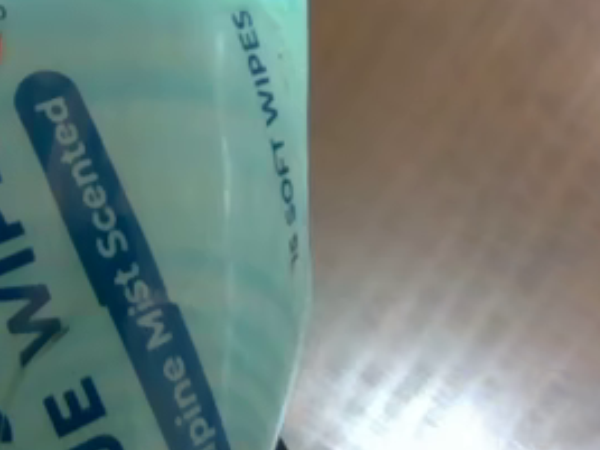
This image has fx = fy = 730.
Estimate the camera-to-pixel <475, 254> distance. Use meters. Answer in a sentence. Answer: The distance from the camera to pixel <475, 254> is 0.112 meters.
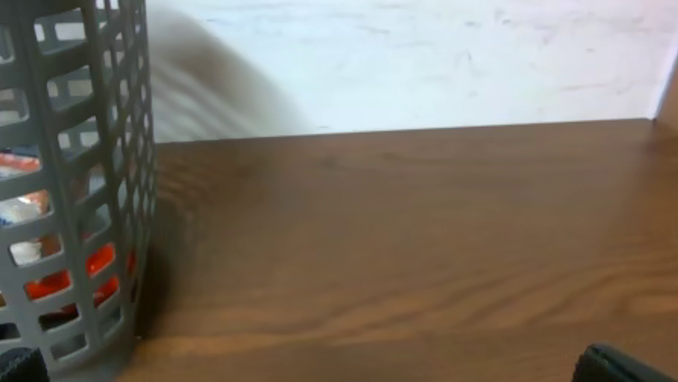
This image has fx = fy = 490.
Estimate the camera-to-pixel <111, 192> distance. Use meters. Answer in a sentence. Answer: The distance from the camera to pixel <111, 192> is 0.236 meters.
